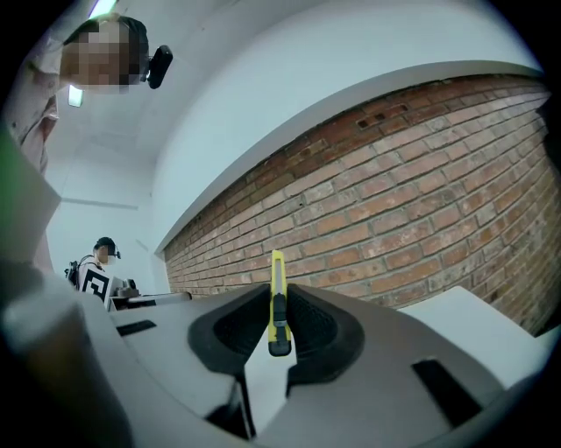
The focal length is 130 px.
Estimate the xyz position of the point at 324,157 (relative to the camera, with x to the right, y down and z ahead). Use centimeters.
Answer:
(15.9, -23.7, 44.4)

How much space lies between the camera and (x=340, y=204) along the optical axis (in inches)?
16.15

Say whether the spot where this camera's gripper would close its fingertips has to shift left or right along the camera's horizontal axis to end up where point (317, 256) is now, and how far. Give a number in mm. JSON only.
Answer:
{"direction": "right", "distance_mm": 132}

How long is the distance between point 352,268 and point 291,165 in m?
0.44

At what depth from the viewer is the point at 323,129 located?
17.54 inches

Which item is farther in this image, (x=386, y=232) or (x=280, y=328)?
(x=386, y=232)

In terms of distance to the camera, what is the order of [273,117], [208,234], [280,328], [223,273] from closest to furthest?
[280,328] → [273,117] → [223,273] → [208,234]

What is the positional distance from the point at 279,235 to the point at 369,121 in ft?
1.84

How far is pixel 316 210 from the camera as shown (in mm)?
452

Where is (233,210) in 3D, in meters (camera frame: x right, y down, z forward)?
(-0.256, -0.063, 0.680)

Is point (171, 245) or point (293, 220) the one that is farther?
point (171, 245)

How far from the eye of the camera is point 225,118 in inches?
22.29

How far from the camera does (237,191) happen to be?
0.67 meters

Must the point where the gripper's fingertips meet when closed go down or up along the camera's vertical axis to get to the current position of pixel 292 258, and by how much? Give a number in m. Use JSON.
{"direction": "down", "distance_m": 0.085}

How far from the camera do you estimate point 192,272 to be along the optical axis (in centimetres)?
92.5

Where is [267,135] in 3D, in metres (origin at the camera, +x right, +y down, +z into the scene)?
(-0.048, -0.304, 0.410)

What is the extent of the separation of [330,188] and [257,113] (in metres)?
0.42

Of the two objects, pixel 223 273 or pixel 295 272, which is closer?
pixel 295 272

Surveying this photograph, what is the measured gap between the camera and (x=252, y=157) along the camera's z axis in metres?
0.50

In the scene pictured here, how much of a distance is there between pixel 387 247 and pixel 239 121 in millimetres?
753

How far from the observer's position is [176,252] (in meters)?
1.15

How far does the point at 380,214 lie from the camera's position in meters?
0.34

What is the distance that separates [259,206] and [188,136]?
95.0 cm

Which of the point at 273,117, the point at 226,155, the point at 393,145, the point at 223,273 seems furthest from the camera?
the point at 223,273

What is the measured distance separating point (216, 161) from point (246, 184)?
0.611 feet

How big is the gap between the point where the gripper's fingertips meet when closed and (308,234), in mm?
370

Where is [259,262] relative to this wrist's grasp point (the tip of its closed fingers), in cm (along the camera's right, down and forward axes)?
(-8.9, 12.4, 46.1)
